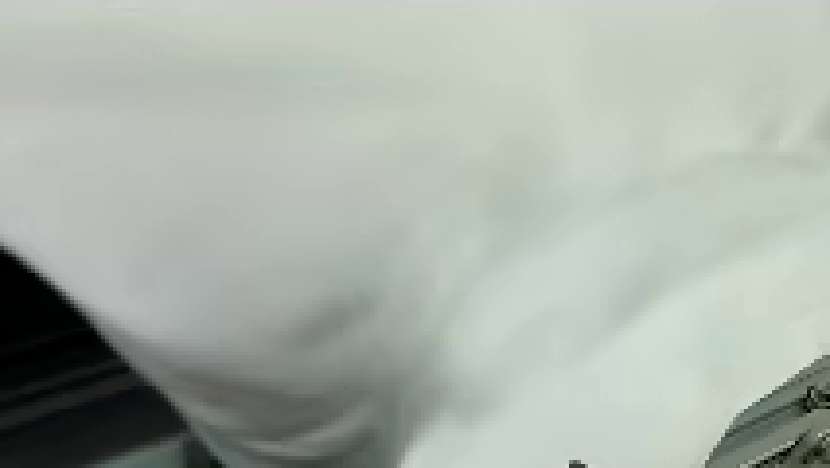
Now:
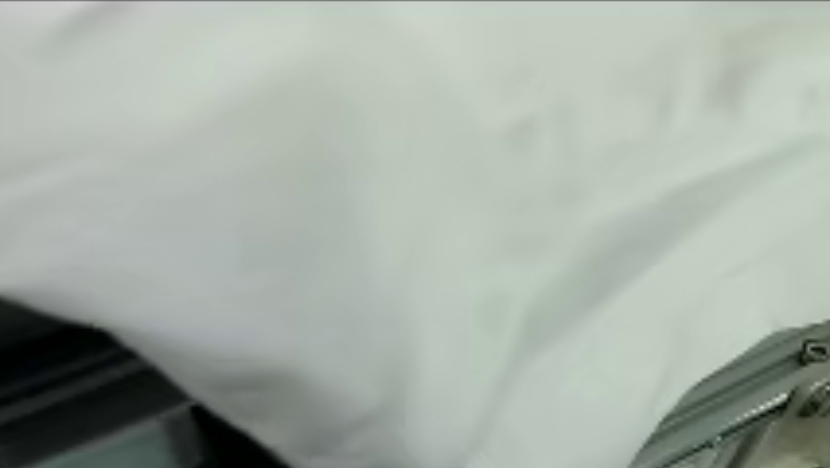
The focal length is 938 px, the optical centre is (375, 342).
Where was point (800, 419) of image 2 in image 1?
[801, 466]
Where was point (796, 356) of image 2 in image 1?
[800, 402]
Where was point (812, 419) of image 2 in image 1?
[811, 466]
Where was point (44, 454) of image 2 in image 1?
out of view
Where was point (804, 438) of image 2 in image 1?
out of view
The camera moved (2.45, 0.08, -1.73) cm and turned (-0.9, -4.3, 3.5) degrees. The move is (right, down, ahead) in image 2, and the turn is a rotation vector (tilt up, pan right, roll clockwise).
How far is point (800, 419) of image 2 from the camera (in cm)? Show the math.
Match in image 1: (801, 466)
Lens distortion: small
With the camera's turn undone = (801, 466) rotated by (0.9, 4.3, -3.5) degrees = (895, 426)
Shift in x = 895 - 800 = 95 px
Pixels from centre = 895 - 375 = 520 px
Depth = (focal length * move right - pixels from centre * move ahead) / shift = (938 * 2.45 - 520 * (-1.73)) / 95 = (2298.1 - (-899.6)) / 95 = 3197.7 / 95 = 33.7 cm
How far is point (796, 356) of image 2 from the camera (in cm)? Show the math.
Match in image 1: (800, 402)
Lens distortion: small
With the camera's turn undone = (800, 402) rotated by (0.9, 4.3, -3.5) degrees = (890, 360)
Shift in x = 890 - 796 = 94 px
Pixels from centre = 890 - 375 = 515 px
Depth = (focal length * move right - pixels from centre * move ahead) / shift = (938 * 2.45 - 515 * (-1.73)) / 94 = (2298.1 - (-890.95)) / 94 = 3189.05 / 94 = 33.9 cm
